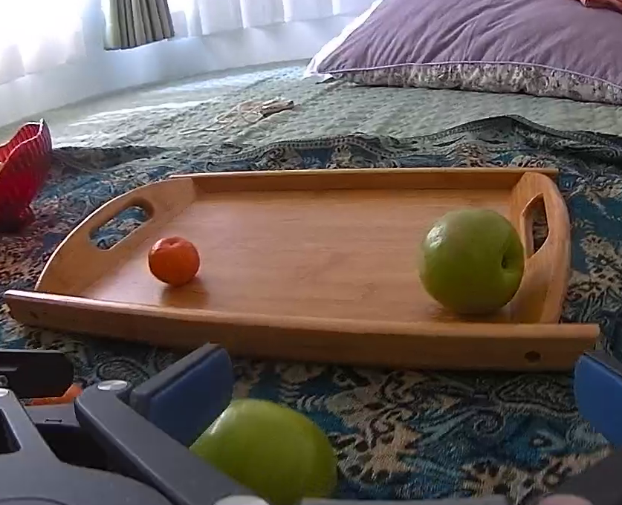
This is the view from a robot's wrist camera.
How far apart are point 271,87 and point 603,131 in real space, point to point? Answer in a sentence. The actual distance between point 271,87 and point 603,131 is close to 82.0 cm.
Is it point 125,105 or point 603,131 that's farther from the camera? Answer in a sentence. Checking point 125,105 against point 603,131, the farther from the camera turns out to be point 125,105.
How far away does point 429,52 sit from the point where this was shot? Answer in a sentence. The distance from the camera to point 429,52 is 97.7 cm.
